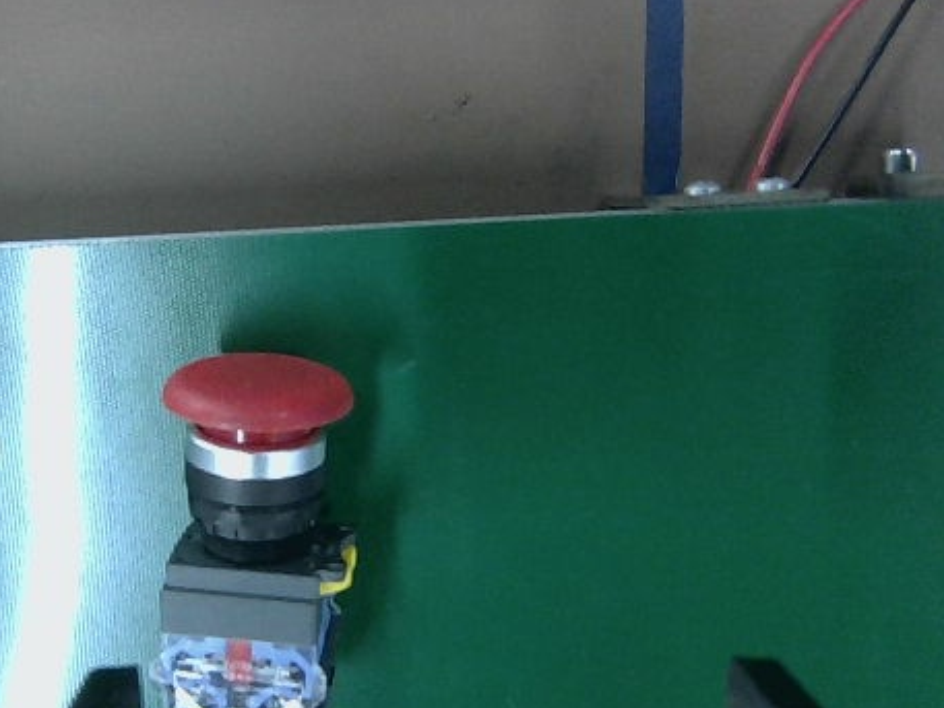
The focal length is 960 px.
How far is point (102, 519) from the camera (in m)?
0.22
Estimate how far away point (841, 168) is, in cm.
26.0
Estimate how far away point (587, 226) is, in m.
0.20
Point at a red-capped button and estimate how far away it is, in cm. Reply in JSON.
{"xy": [244, 399], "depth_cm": 19.2}
